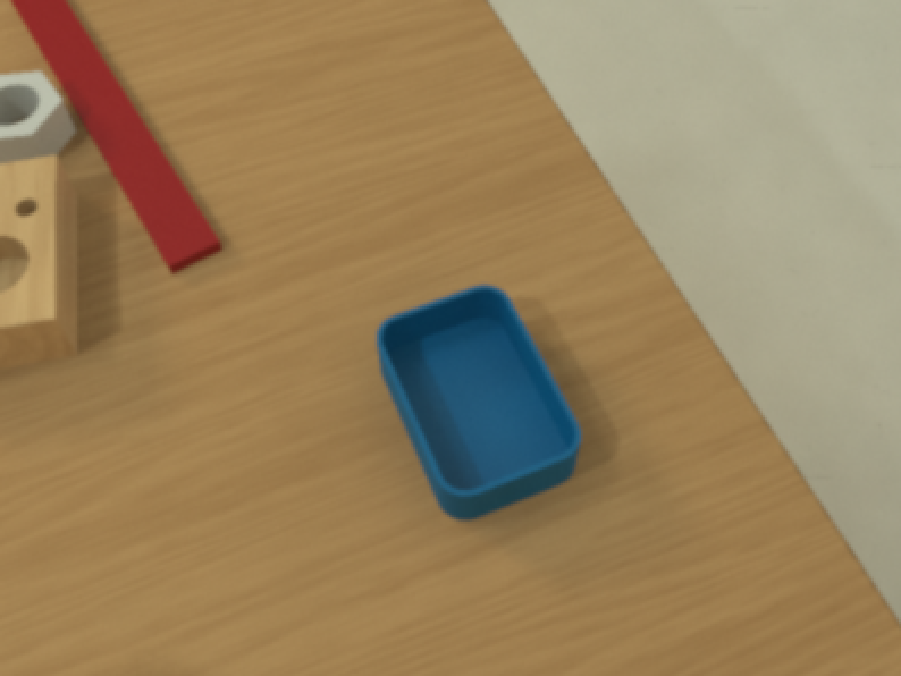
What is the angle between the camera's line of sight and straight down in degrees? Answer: 31°
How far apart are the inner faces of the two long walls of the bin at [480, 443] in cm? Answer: 4 cm
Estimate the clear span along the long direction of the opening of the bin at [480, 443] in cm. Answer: 6 cm
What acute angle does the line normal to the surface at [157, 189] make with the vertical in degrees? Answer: 0°
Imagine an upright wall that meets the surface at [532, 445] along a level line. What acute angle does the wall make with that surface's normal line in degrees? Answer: 0°
